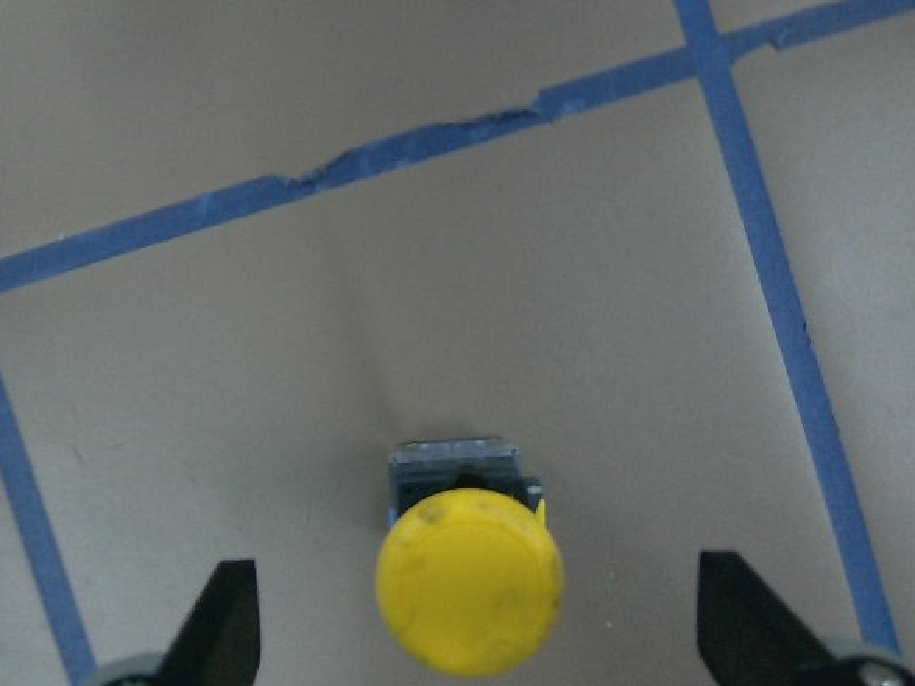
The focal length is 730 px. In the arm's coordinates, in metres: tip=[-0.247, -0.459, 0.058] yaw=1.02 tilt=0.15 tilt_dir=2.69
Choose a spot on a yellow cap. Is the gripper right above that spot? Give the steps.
Yellow cap: at (469, 565)
Going straight down, the gripper lands at: (472, 572)
Gap right in the image ≈ -0.001 m
Gap up in the image ≈ 0.006 m
Image right, in the arm's axes = (cos(yaw), sin(yaw)) = (cos(1.02), sin(1.02)) = (0.523, 0.852)
Image up, in the arm's axes = (-sin(yaw), cos(yaw)) = (-0.852, 0.523)
Move = gap right × image right + gap up × image up = -0.001 × (0.523, 0.852) + 0.006 × (-0.852, 0.523) = (-0.006, 0.002) m
Goal = tip + move = (-0.247, -0.459) + (-0.006, 0.002) = (-0.253, -0.457) m
Distance to move = √((-0.006)² + 0.002²) = 0.006 m
Lined up (within 0.02 m)? 0.006 < 0.02, so yes
